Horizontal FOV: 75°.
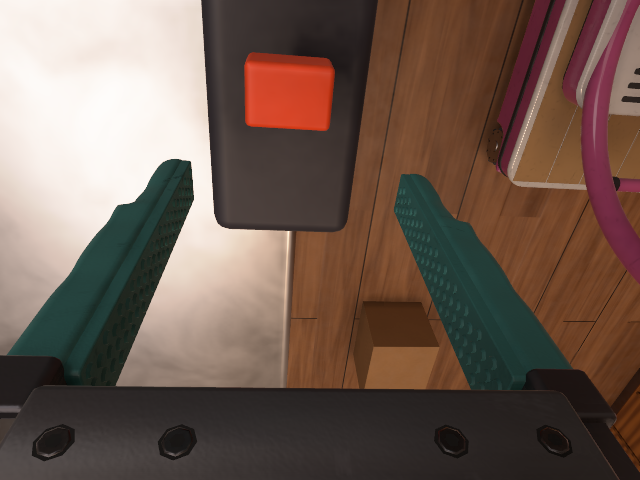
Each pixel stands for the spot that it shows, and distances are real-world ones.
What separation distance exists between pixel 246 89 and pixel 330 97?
2.8cm

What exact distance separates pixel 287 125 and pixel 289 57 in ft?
0.076

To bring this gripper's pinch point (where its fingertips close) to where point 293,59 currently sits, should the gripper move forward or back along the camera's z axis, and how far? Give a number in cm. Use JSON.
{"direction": "back", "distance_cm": 2.4}

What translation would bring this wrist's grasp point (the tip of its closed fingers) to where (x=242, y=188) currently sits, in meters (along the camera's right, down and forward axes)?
(-0.028, -0.003, 0.034)

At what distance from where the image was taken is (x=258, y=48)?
0.549 ft

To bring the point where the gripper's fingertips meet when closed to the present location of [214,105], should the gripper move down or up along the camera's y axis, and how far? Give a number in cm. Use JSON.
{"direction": "up", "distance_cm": 3.6}

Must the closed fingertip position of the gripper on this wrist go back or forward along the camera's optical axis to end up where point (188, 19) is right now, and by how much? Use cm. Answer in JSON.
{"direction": "forward", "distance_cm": 2.3}

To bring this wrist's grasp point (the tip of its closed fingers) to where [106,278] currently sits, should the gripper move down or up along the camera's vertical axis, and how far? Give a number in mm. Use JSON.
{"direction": "down", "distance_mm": 30}

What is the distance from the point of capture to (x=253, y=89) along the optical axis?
139mm

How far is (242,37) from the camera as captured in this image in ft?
0.541

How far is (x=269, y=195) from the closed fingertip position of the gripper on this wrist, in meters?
0.040

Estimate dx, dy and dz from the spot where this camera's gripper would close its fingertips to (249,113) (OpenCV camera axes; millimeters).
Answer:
(-15, -22, -23)

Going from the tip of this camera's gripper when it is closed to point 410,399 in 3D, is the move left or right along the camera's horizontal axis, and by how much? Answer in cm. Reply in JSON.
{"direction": "right", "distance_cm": 2.3}

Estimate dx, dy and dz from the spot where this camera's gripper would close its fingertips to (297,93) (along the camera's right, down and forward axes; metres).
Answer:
(0.001, -0.028, -0.026)

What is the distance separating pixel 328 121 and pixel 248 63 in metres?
0.033

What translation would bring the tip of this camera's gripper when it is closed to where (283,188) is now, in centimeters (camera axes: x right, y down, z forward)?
(-0.9, -0.3, 3.5)

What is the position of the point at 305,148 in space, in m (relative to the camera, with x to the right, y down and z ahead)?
(-0.007, -0.042, 0.192)

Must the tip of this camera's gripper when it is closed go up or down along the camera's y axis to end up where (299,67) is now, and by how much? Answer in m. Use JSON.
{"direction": "up", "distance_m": 0.035}

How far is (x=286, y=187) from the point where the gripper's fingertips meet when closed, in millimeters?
36

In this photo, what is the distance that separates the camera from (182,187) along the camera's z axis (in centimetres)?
14.5
